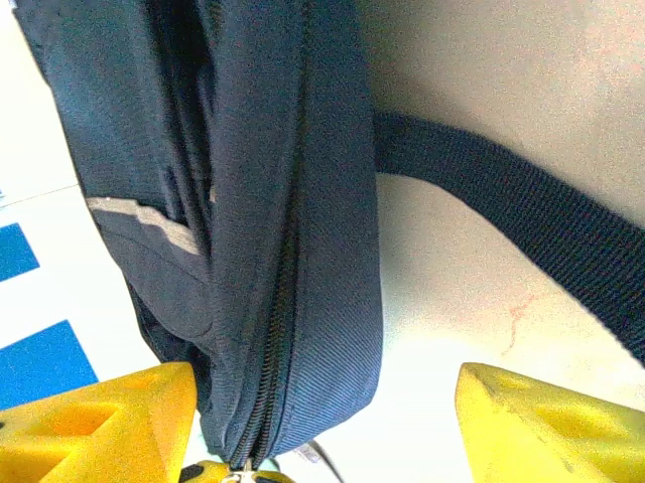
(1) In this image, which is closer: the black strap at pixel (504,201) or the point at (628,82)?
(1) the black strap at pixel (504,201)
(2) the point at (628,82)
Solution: 2
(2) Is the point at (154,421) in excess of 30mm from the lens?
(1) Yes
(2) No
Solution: 1
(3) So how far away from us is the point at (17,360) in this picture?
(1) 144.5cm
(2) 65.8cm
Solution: 2
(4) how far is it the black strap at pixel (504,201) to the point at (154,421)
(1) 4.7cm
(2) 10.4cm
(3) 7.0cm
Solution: 2
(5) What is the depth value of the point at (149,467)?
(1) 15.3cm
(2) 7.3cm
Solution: 2
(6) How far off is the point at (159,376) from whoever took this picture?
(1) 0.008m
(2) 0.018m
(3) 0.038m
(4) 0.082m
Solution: 4
